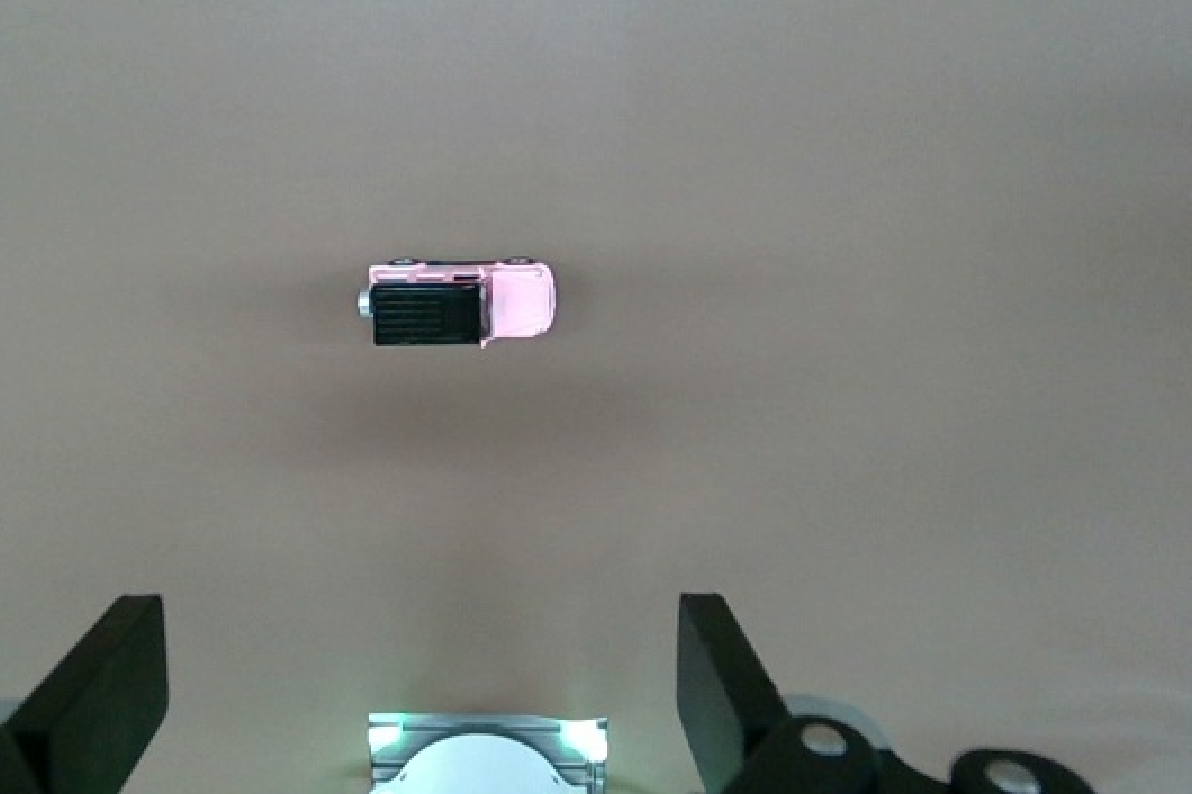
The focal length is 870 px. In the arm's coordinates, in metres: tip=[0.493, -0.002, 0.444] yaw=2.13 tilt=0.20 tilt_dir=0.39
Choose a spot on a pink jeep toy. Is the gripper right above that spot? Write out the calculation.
Pink jeep toy: pixel (419, 302)
Where the gripper would land: (485, 190)
Gap right in the picture ~ -0.043 m
Gap up in the picture ~ -0.064 m
Picture right, in the arm's axes = (cos(yaw), sin(yaw)) = (cos(2.13), sin(2.13)) = (-0.531, 0.848)
Picture up, in the arm's axes = (-sin(yaw), cos(yaw)) = (-0.848, -0.531)
Move = gap right * picture right + gap up * picture up = -0.043 * (-0.531, 0.848) + (-0.064) * (-0.848, -0.531) = (0.077, -0.002) m
New position = tip + move = (0.493, -0.002) + (0.077, -0.002) = (0.570, -0.004) m
Length of the move = sqrt(0.077**2 + (-0.002)**2) = 0.077 m
Lined up (within 0.02 m)? 0.077 >= 0.02, so no
